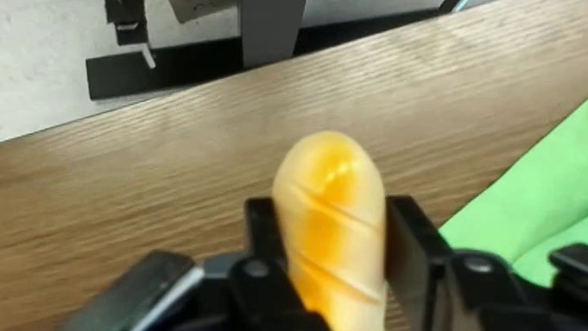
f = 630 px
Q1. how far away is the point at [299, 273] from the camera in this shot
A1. 6.2 inches

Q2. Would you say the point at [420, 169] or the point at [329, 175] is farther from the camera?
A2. the point at [420, 169]

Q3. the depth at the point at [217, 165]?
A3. 14.5 inches

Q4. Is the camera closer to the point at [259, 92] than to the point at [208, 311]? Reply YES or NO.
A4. NO

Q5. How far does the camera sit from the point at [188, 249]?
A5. 14.3 inches

